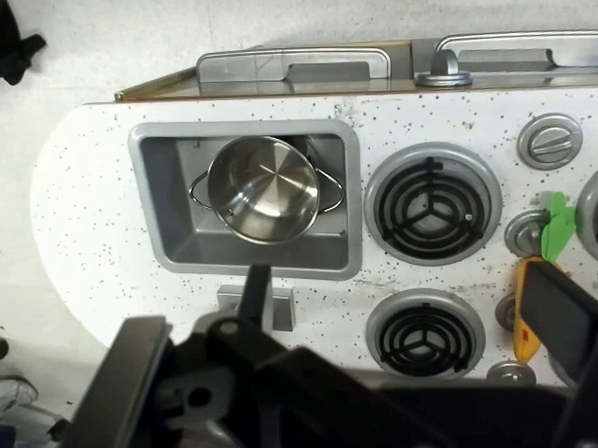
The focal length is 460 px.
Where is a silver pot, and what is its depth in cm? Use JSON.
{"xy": [263, 190], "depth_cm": 52.2}
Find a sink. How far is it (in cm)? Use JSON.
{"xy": [211, 254], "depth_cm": 57.0}
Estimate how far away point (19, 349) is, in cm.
160.2
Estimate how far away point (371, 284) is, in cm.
53.6
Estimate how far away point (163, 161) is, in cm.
53.3
